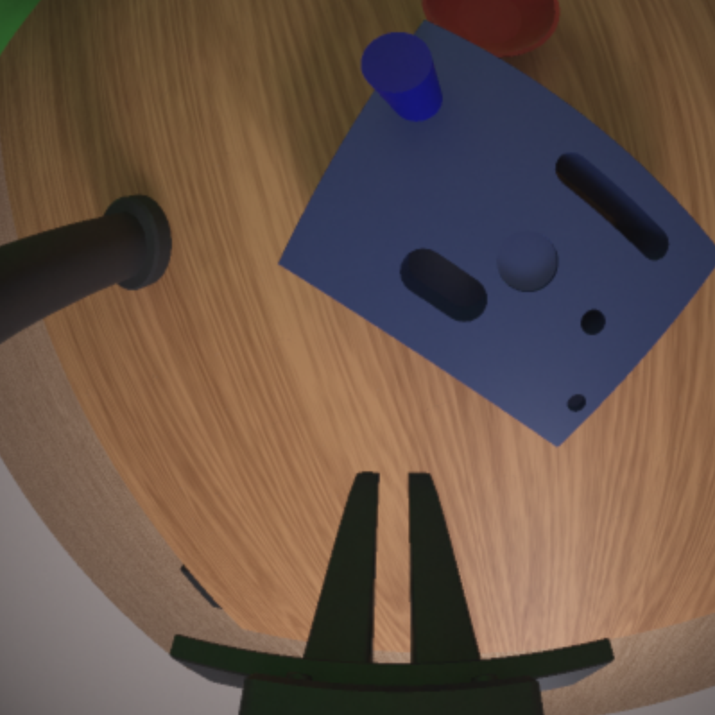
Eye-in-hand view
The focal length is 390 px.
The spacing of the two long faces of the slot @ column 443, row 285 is 1.0in.
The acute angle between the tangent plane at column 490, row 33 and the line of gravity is 89 deg.
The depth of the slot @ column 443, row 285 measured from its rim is 1.2in.
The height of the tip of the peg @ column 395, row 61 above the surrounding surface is 2.2in.
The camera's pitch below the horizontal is 61 deg.
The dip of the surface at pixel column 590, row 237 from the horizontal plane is 0 deg.
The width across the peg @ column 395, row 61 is 1.0in.
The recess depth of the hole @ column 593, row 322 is 1.1in.
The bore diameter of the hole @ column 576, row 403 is 0.5in.
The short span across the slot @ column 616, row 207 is 0.7in.
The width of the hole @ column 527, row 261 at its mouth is 1.3in.
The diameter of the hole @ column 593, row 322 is 0.6in.
